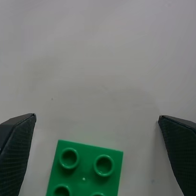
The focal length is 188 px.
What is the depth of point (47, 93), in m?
0.117
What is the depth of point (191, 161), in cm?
7.5
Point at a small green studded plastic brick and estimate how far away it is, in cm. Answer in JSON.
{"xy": [83, 186], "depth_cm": 8.0}
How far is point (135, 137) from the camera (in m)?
0.102
